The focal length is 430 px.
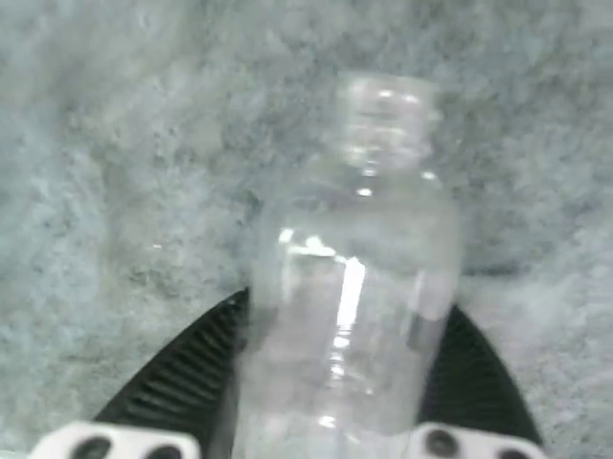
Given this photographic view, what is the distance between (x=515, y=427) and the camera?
8.1 cm

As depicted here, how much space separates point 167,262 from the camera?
0.398 ft

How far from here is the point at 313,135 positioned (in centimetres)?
10.8

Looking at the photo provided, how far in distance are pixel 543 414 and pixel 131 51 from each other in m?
0.166

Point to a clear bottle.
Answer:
(354, 276)

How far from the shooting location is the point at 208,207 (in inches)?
4.52

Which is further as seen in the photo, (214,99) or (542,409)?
(542,409)

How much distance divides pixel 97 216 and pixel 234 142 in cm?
4.2

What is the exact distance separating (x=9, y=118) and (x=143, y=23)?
0.040 metres

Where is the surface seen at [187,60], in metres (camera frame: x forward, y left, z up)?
(0.101, 0.030, 0.039)

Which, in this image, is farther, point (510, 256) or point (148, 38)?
point (510, 256)

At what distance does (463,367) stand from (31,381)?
12.8cm

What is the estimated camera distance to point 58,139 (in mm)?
106

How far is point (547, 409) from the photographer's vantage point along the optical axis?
5.81 inches

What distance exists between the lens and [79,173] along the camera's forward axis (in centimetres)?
11.0

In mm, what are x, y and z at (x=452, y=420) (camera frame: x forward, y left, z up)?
(82, -26, -36)

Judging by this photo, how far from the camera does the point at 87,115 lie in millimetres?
104
